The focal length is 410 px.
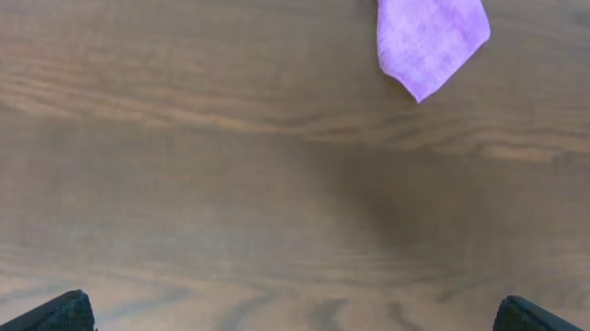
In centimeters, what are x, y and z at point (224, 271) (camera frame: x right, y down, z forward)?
(-7.0, 10.7, 41.2)

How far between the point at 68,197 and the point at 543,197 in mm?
541

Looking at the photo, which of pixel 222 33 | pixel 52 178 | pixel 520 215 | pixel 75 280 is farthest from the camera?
pixel 222 33

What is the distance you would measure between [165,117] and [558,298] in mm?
484

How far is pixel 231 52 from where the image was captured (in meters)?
0.521

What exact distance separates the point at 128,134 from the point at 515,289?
1.506 feet

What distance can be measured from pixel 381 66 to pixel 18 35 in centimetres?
44.4

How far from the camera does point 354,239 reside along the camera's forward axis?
445 millimetres

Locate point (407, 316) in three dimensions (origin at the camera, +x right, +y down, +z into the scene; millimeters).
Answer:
(115, 155, 420)

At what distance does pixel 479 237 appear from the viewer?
0.468 metres

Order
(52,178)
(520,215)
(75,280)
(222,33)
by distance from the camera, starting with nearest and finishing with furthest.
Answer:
(75,280)
(52,178)
(520,215)
(222,33)

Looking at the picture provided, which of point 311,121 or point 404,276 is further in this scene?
point 311,121

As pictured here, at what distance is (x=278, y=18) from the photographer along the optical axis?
21.84 inches

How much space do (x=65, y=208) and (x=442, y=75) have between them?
0.477m

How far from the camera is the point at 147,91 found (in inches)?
18.96

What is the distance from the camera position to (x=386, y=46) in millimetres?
542

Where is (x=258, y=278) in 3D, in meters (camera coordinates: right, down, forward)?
(-0.037, 0.114, 0.414)

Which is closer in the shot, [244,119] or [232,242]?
[232,242]

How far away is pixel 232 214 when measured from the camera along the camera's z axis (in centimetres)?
43.7

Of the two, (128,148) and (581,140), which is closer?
(128,148)

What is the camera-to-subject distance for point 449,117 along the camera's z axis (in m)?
0.530

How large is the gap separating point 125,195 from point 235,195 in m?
0.114

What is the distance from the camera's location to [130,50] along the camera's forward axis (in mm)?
501
